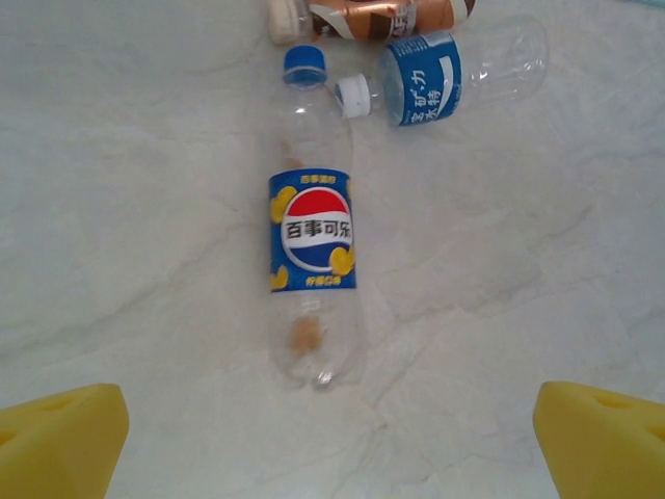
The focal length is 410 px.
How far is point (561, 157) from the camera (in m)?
0.40
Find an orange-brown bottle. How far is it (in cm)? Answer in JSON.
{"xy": [296, 20], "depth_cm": 30.0}
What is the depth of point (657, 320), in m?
0.41
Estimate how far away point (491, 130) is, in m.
0.38
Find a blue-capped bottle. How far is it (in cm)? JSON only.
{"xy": [317, 343], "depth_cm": 30.4}
